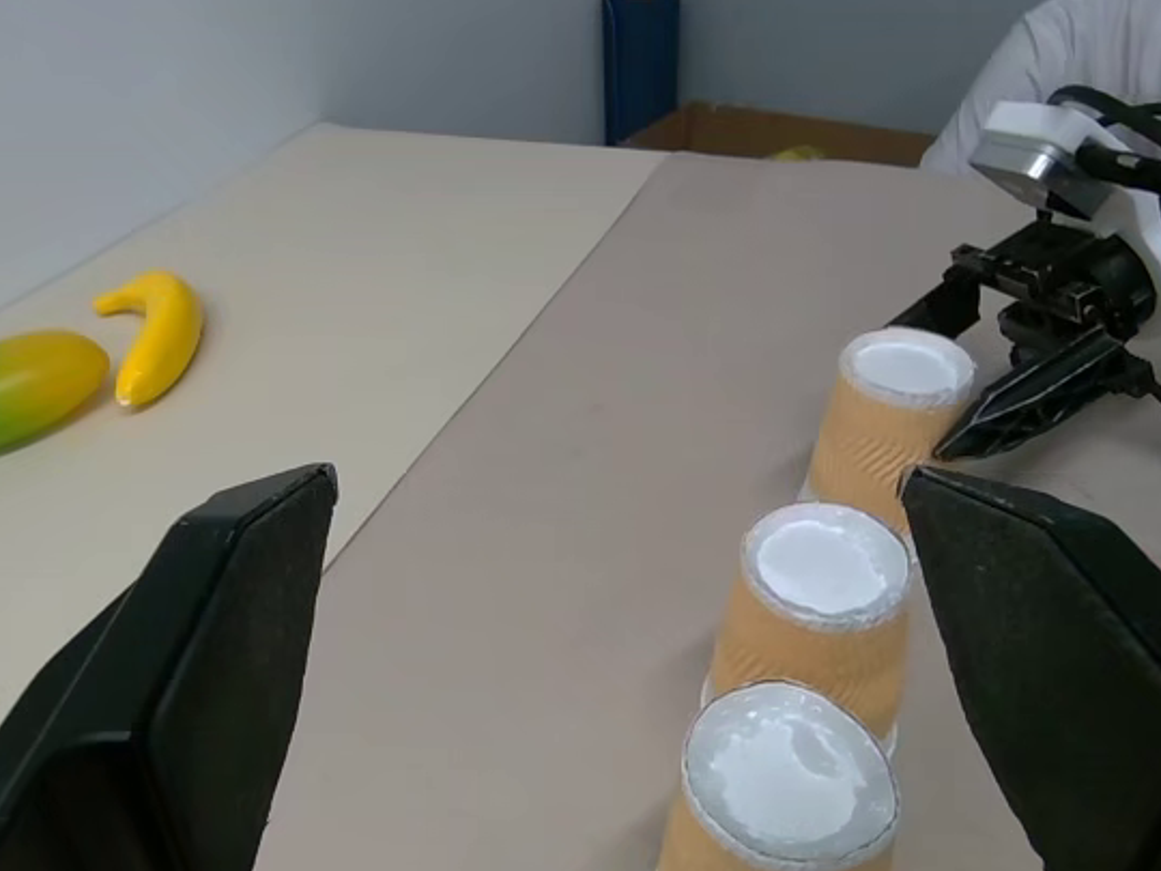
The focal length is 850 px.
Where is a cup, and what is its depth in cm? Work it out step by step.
Location: (781, 835)
Opposite edges: (674, 802), (894, 842)
Size in the image = √((894 - 674)² + (842 - 802)²) = 224 px
Real size ≈ 5.1 cm
Depth = focal length · real size / size in the image = 850 · 5.1 / 224 = 19.4 cm
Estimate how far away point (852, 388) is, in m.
0.339
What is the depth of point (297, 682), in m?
0.089
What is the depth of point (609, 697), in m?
0.322
